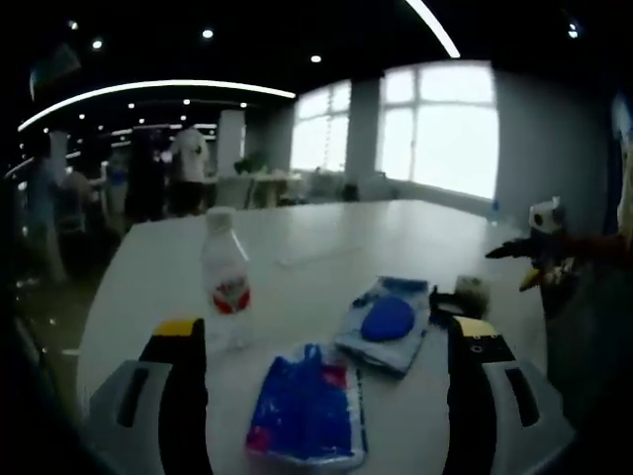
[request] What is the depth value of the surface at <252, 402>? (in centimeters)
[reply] 15.5 centimeters
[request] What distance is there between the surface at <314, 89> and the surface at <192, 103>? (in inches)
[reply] 117.0 inches
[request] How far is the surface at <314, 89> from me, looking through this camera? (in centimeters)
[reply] 360.4 centimeters
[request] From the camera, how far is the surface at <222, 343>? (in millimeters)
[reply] 227 millimeters
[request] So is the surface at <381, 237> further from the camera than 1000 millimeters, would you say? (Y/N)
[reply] N
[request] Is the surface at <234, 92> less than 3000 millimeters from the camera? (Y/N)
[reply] N
